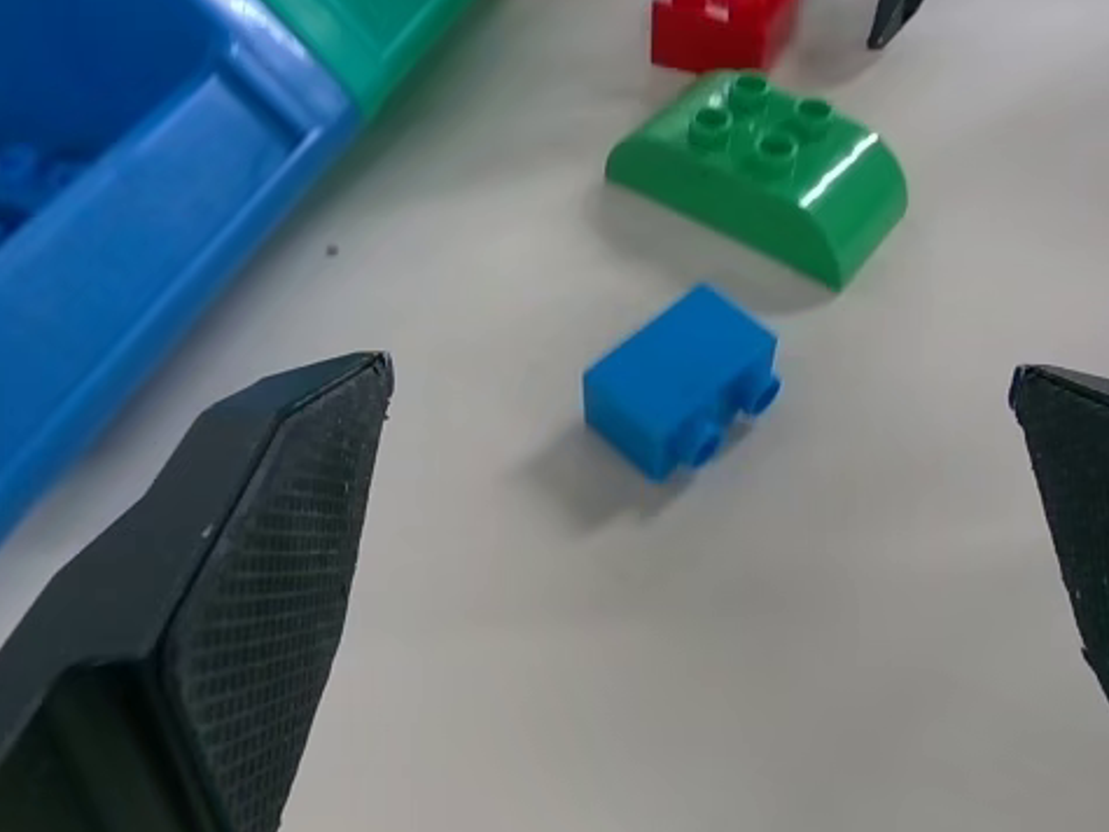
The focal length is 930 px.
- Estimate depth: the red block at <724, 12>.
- 23.8 centimetres.
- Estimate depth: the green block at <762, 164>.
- 19.3 centimetres.
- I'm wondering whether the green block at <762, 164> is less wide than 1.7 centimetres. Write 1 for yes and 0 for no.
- 0
